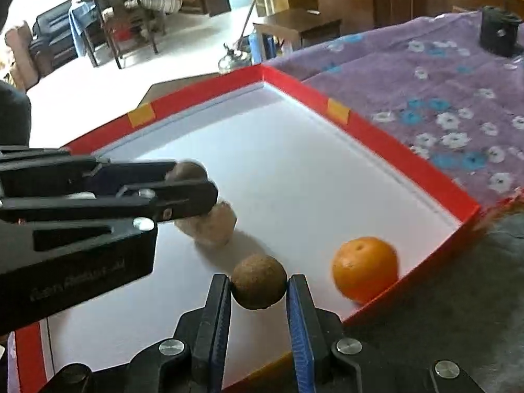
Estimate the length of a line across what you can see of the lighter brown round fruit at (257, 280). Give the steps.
True size ≈ 2.0 cm
Opposite edges: (246, 258), (270, 306)
Size in the image = sqrt((270 - 246)^2 + (306 - 258)^2) = 54 px
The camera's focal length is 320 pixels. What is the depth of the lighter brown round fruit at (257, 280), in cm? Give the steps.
Distance from the camera = focal length * true size / size in the image = 320 * 2.0 / 54 = 11.9 cm
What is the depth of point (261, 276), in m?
0.115
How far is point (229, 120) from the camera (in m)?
0.288
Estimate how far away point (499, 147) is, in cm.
21.1
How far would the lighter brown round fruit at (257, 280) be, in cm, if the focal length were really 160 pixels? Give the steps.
Distance from the camera = focal length * true size / size in the image = 160 * 2.0 / 54 = 5.9 cm
